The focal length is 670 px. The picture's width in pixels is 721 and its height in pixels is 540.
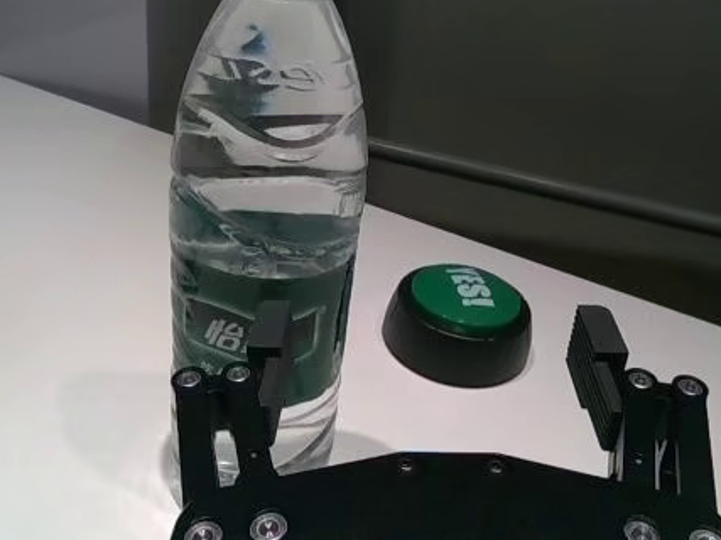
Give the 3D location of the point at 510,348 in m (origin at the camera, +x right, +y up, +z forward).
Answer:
(0.080, -0.042, 0.354)

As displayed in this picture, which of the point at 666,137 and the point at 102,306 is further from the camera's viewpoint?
the point at 666,137

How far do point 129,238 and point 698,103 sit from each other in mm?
668

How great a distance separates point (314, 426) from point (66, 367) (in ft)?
0.527

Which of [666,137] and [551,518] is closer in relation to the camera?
[551,518]

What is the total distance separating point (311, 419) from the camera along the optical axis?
0.236m

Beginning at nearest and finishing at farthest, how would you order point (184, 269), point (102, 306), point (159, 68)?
point (184, 269) < point (102, 306) < point (159, 68)

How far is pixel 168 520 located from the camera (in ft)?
0.871

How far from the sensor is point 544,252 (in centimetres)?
93.2

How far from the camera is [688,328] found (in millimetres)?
431

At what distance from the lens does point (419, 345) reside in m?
0.353

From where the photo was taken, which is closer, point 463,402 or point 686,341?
point 463,402

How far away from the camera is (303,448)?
0.795ft

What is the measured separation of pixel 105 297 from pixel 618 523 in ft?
1.124

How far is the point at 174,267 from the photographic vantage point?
0.213m

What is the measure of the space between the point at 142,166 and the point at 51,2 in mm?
219

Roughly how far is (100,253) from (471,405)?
25.2 centimetres

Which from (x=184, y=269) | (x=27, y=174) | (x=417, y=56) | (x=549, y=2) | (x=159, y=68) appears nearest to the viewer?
(x=184, y=269)

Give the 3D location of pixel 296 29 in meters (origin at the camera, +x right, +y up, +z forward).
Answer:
(-0.017, 0.065, 0.178)

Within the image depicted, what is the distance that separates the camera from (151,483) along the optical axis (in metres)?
0.281

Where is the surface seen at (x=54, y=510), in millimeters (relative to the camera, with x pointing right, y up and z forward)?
(-118, -93, 264)

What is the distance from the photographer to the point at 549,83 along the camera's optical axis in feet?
2.706

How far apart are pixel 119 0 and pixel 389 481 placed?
60.8 centimetres
